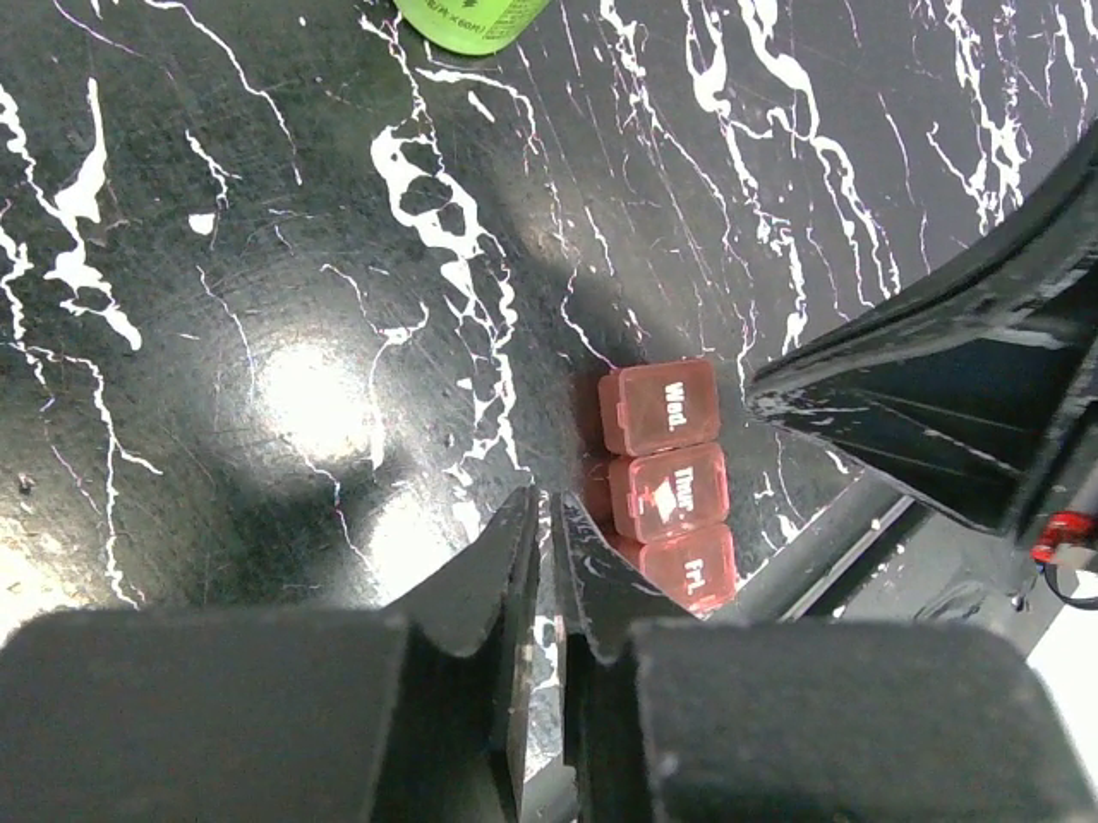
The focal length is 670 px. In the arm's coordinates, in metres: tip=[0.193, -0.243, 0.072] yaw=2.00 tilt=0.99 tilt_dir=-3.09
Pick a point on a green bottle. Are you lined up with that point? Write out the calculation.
Green bottle: pixel (467, 26)
Going straight down, the gripper lands at: (442, 484)
Gap right in the picture ≈ -0.003 m
Gap up in the picture ≈ 0.131 m
Picture right, in the arm's axes = (cos(yaw), sin(yaw)) = (cos(2.00), sin(2.00)) = (-0.416, 0.909)
Picture up, in the arm's axes = (-sin(yaw), cos(yaw)) = (-0.909, -0.416)
Move = gap right * picture right + gap up * picture up = -0.003 * (-0.416, 0.909) + 0.131 * (-0.909, -0.416) = (-0.118, -0.057) m
Target = tip + move = (0.193, -0.243) + (-0.118, -0.057) = (0.075, -0.300) m
Distance to move = sqrt((-0.118)^2 + (-0.057)^2) = 0.131 m
Lined up (within 0.02 m)? 0.131 >= 0.02, so no
